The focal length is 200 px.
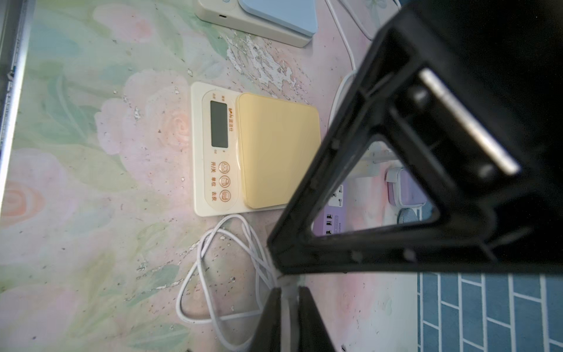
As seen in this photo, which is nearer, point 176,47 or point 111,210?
point 111,210

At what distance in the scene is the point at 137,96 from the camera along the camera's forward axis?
19.8cm

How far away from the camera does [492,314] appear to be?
1.417 feet

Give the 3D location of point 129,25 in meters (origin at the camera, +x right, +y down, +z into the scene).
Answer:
(-0.155, -0.146, 0.197)

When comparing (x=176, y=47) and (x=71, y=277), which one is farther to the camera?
(x=176, y=47)

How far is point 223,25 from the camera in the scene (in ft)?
0.83

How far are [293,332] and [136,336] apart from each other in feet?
0.66

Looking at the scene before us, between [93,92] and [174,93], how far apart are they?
6.7 cm

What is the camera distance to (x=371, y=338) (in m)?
0.41

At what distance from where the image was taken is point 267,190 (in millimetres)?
246

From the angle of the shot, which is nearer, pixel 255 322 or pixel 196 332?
pixel 196 332

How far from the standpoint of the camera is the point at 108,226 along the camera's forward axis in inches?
7.10

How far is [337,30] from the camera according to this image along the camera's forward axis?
1.291 ft

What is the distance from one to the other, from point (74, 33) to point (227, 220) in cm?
21.3

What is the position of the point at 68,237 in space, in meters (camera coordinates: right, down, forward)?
(-0.182, 0.043, 0.166)

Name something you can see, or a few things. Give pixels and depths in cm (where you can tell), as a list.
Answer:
- purple power strip (333, 210)
- yellow scale (274, 149): 25.7 cm
- white cable (199, 246)
- bench (76, 182): 17.0 cm

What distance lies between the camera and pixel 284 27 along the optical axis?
0.28m

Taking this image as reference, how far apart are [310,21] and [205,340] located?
41.7 centimetres
